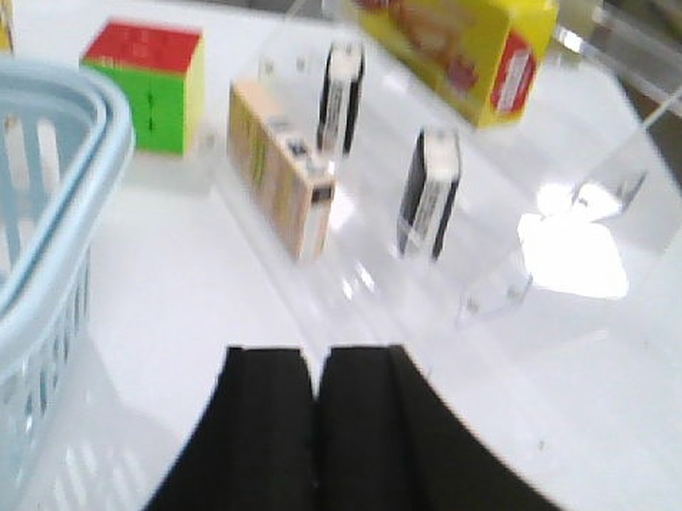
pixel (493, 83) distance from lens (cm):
44.0
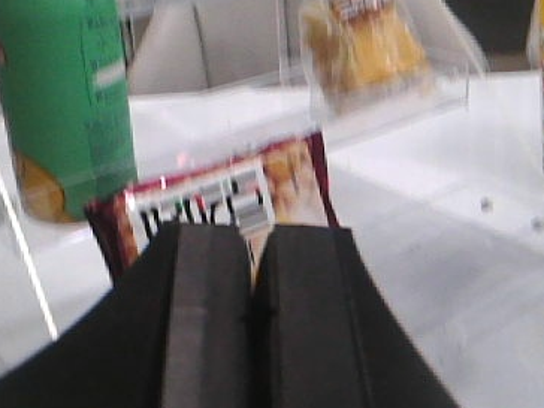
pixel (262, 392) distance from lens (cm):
8.2
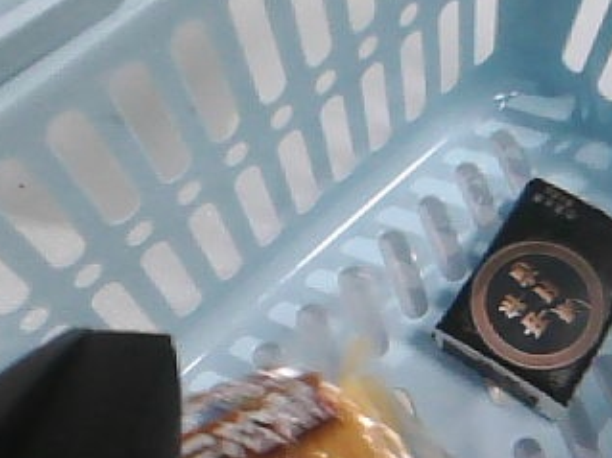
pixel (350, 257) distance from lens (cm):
37.2
